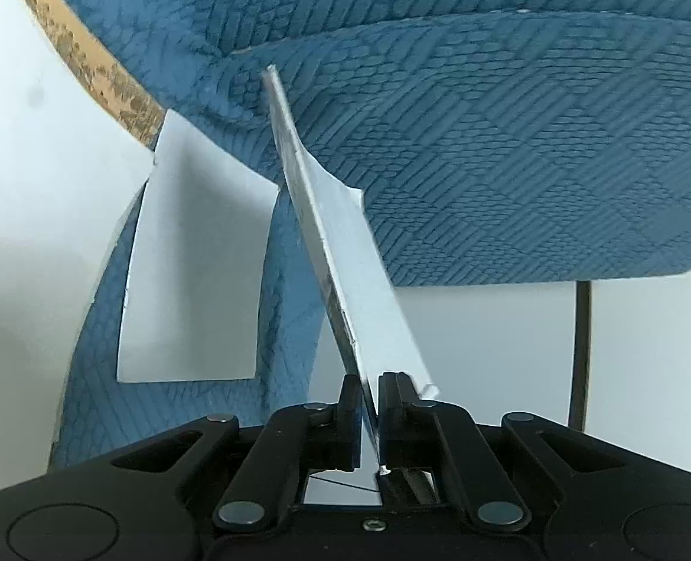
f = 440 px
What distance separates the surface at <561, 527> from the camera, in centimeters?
5.2cm.

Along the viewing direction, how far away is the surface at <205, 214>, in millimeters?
346mm.

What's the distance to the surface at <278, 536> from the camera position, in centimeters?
5.6cm.

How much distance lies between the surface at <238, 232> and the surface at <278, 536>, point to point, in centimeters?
35.7cm.

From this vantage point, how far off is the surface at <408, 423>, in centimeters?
10.6cm.

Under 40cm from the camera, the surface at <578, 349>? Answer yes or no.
No.

